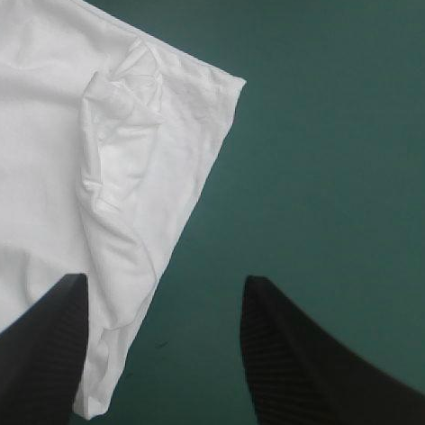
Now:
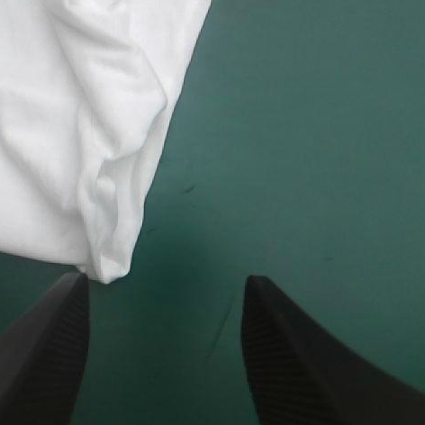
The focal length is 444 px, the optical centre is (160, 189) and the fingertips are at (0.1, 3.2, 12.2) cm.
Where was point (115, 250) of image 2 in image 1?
[100, 391]
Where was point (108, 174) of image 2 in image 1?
[105, 339]
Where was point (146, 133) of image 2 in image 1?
[137, 310]
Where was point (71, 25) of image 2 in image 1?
[94, 217]
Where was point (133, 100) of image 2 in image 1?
[131, 283]
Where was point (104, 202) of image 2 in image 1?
[99, 362]
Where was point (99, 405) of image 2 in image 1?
out of view
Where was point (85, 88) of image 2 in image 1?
[96, 266]
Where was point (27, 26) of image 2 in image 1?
[58, 204]
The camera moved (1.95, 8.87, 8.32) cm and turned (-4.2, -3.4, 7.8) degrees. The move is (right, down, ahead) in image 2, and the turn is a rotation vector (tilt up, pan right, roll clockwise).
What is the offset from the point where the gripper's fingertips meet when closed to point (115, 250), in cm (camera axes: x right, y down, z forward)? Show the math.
Match in image 1: (100, 391)
Lens distortion: small
With the camera's turn undone = (100, 391) rotated by (4.2, 3.4, -7.8) degrees = (153, 356)
Parallax in y = 356 − 250 = 106 px
Pixels from centre = 356 − 189 = 167 px
Depth = (focal length × move down − pixels from centre × move ahead) ÷ parallax = (444 × 8.87 − 167 × 8.32) ÷ 106 = (3938.28 − 1389.44) ÷ 106 = 2548.84 ÷ 106 = 24.0 cm
Right of the camera = (x − centre x) × depth ÷ focal length = (115 − 160) × 24.0 ÷ 444 = -2.4 cm
Down from the camera = (y − centre y) × depth ÷ focal length = (250 − 189) × 24.0 ÷ 444 = 3.3 cm
Offset = (right, down, depth) − fingertips = (-2.4, 3.3, 24.0) − (0.1, 3.2, 12.2) = (-2.5, 0.1, 11.8) cm
Between the fingers? no
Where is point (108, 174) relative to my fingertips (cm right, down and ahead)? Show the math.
Match in image 1: (105, 339)
Lens distortion: small
With the camera's turn undone = (105, 339) rotated by (4.2, 3.4, -7.8) degrees = (151, 307)
Parallax in y = 307 − 174 = 133 px
Pixels from centre = 307 − 189 = 118 px
Depth = (focal length × move down − pixels from centre × move ahead) ÷ parallax = (444 × 8.87 − 118 × 8.32) ÷ 133 = (3938.28 − 981.76) ÷ 133 = 2956.52 ÷ 133 = 22.2 cm
Right of the camera = (x − centre x) × depth ÷ focal length = (108 − 160) × 22.2 ÷ 444 = -2.6 cm
Down from the camera = (y − centre y) × depth ÷ focal length = (174 − 189) × 22.2 ÷ 444 = -0.8 cm
Offset = (right, down, depth) − fingertips = (-2.6, -0.8, 22.2) − (0.1, 3.2, 12.2) = (-2.7, -4.0, 10.0) cm
Between the fingers? no
